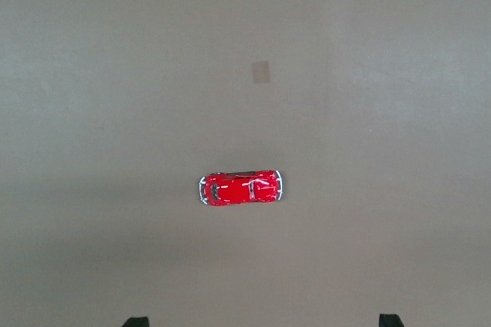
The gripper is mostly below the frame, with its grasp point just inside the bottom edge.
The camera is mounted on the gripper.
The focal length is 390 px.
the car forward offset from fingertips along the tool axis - 37.7 cm
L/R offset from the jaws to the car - 4.0 cm left
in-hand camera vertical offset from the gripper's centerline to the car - 1.5 cm up
